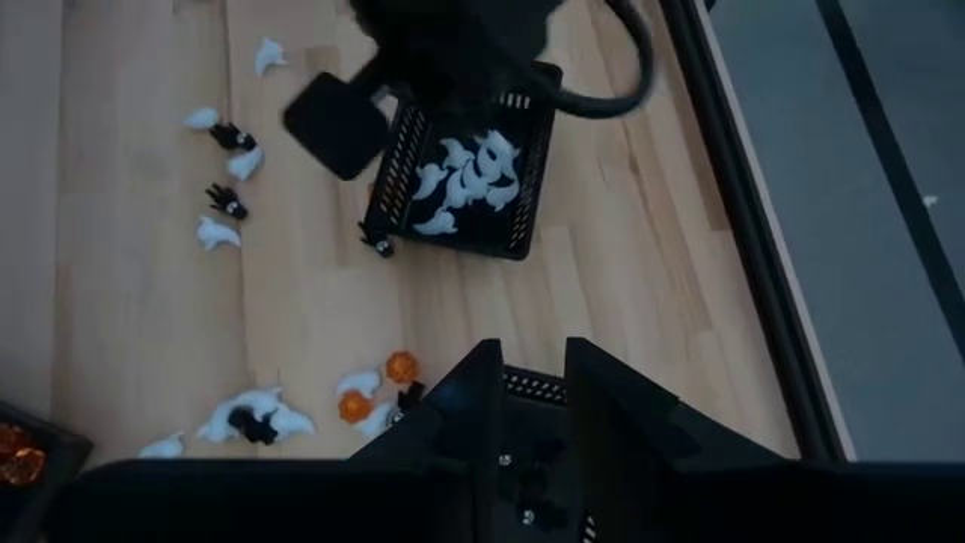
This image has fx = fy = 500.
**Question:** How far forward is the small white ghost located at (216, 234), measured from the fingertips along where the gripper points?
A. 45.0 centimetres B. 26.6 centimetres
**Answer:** B

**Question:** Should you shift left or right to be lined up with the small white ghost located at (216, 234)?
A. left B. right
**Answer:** A

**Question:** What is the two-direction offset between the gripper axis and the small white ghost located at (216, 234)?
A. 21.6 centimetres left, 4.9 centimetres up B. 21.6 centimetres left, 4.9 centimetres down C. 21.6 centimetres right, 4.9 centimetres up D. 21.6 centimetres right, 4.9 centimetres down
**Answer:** B

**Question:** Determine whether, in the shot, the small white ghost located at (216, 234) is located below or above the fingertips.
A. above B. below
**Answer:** A

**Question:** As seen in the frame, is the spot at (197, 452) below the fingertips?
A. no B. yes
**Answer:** B

